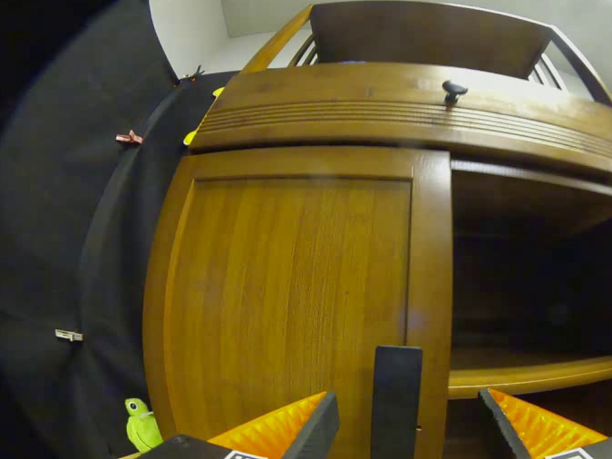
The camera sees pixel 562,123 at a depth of 0.20 metres.
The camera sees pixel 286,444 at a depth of 0.09 metres.
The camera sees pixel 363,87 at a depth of 0.28 metres.
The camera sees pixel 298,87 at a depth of 0.30 metres.
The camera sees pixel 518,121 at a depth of 0.21 metres.
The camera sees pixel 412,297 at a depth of 0.19 metres.
